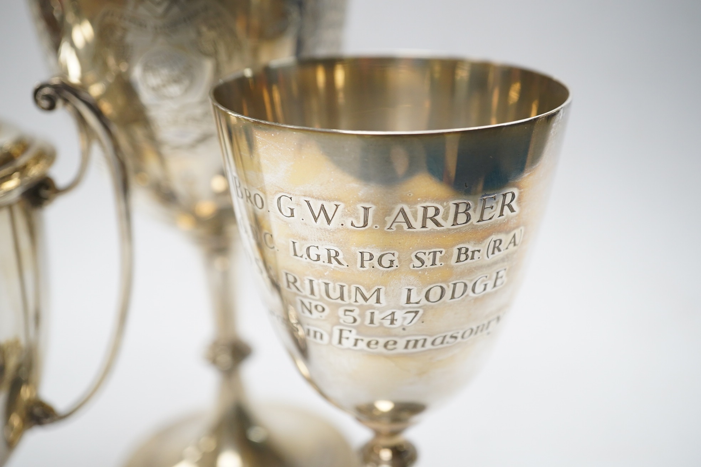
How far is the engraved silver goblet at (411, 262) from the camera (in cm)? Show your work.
Opposite edges: (388, 56), (388, 465)
Real size ≈ 7.5 cm
Size in the image = 465 − 56 = 409 px
Focal length ≈ 1060 px
Distance from the camera = focal length × real size ÷ size in the image = 1060 × 7.5 ÷ 409 = 19.4 cm
